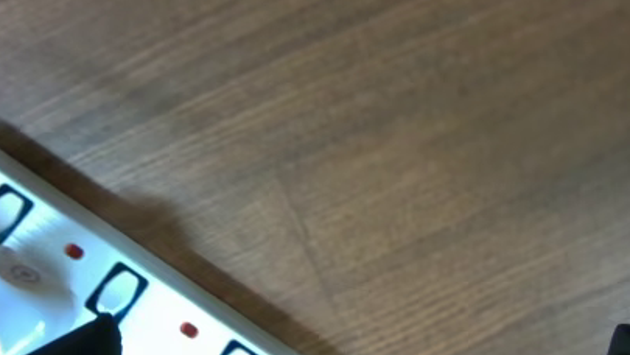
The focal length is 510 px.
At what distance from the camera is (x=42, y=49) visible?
0.222m

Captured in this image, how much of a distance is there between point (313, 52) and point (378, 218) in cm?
7.5

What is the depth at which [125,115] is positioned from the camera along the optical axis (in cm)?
22.1

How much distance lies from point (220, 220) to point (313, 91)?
0.222ft

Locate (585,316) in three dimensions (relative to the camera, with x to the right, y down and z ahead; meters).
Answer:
(0.116, 0.060, 0.207)

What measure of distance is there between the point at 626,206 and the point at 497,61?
0.270 ft

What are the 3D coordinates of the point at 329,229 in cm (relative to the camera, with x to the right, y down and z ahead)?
(0.6, 2.2, 21.6)

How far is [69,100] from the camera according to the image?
0.732ft

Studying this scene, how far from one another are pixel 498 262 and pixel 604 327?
5.4 cm

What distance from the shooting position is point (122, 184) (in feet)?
0.733

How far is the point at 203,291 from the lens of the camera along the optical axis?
0.217 m

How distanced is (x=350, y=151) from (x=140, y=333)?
0.356 feet

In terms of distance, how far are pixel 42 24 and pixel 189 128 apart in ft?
0.249

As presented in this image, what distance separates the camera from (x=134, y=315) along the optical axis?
0.202 metres

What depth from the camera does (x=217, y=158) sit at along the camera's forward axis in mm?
218

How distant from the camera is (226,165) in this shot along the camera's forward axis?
218mm

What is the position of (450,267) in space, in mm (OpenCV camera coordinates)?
(58, 38, 212)

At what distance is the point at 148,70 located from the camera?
0.218 m
